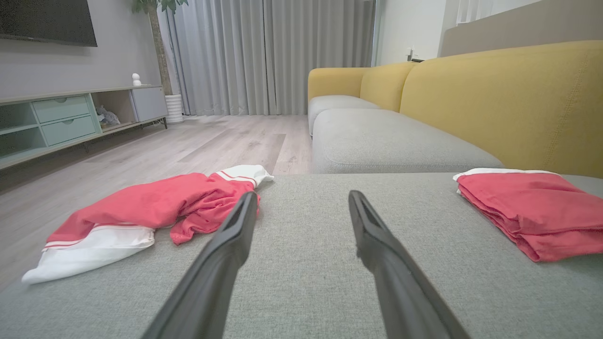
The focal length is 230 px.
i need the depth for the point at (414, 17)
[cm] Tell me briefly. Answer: The point at (414, 17) sits about 203.4 cm away.
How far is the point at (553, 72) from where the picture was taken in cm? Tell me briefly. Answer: Roughly 59.1 cm from the viewpoint.
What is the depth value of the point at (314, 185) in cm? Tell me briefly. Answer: About 41.8 cm.
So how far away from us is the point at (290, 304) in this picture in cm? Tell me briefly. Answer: The depth is 20.1 cm.
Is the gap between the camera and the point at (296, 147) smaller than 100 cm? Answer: no
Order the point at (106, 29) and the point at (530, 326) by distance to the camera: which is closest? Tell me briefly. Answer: The point at (530, 326), it seems.
